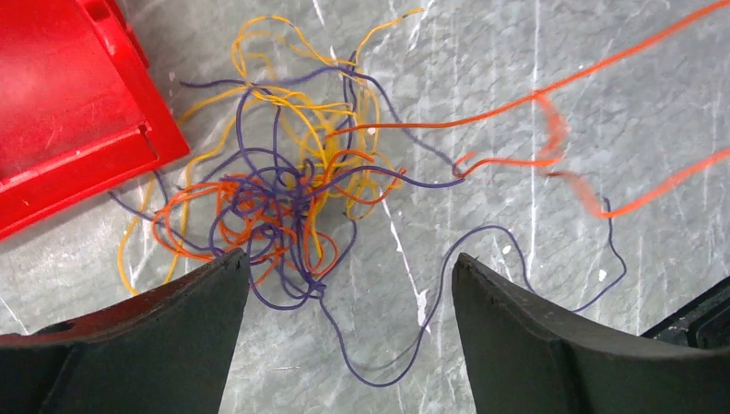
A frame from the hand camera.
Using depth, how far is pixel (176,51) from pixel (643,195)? They're about 0.401 m apart.
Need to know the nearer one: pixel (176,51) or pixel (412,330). Pixel (176,51) sits closer.
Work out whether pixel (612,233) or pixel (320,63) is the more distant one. Probably pixel (612,233).
